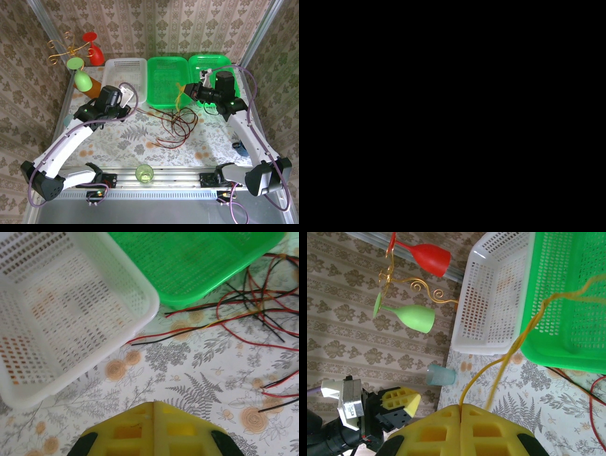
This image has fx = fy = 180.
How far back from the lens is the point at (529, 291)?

34.4 cm

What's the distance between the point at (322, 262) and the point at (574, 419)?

88.1 cm

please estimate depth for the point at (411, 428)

6.9 cm

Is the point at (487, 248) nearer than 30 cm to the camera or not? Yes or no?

No

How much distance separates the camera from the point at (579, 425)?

30.9 cm

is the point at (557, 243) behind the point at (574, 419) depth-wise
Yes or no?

Yes

